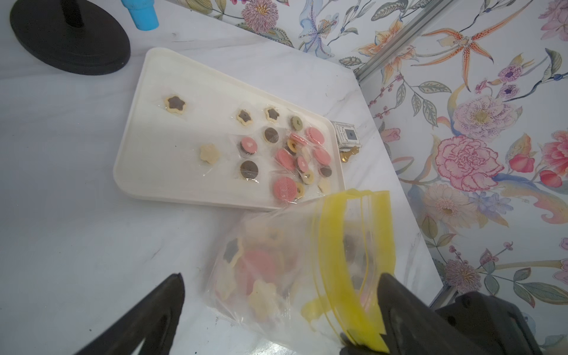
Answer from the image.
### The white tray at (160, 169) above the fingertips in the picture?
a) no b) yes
b) yes

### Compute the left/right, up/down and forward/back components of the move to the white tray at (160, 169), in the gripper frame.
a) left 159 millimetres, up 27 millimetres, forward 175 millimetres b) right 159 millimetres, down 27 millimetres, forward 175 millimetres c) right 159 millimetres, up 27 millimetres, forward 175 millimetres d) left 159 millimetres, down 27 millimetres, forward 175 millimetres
d) left 159 millimetres, down 27 millimetres, forward 175 millimetres

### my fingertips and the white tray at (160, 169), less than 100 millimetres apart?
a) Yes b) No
b) No

